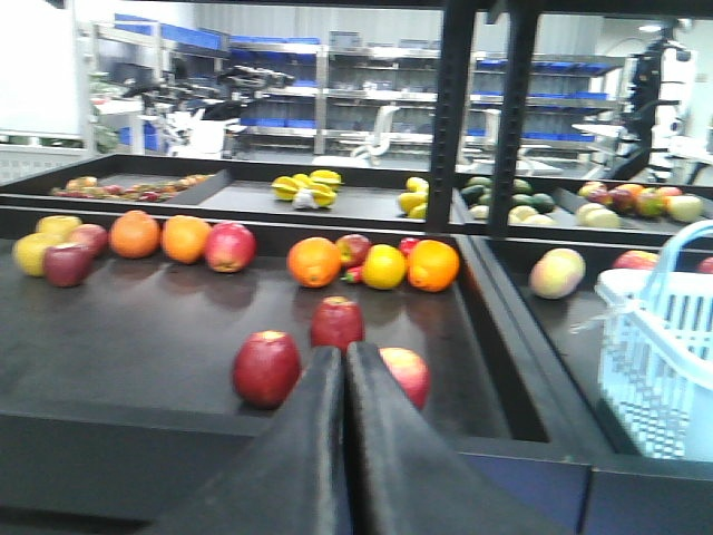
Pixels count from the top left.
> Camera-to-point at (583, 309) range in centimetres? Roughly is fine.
96 cm
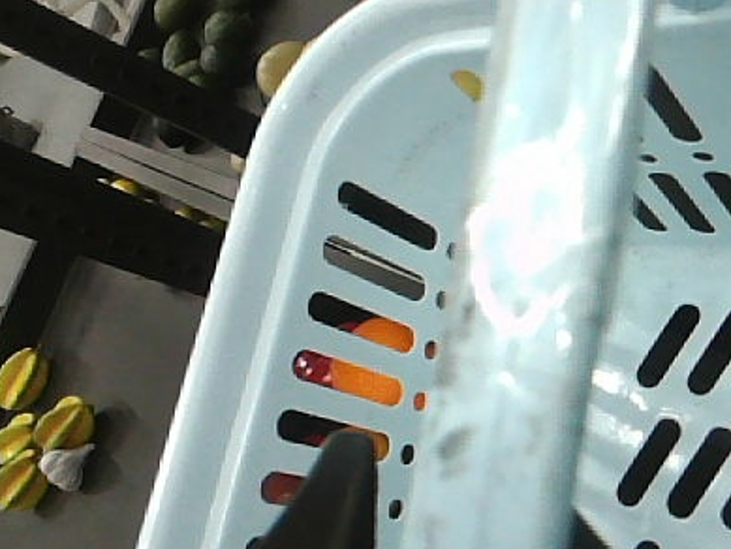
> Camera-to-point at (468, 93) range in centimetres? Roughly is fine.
24 cm
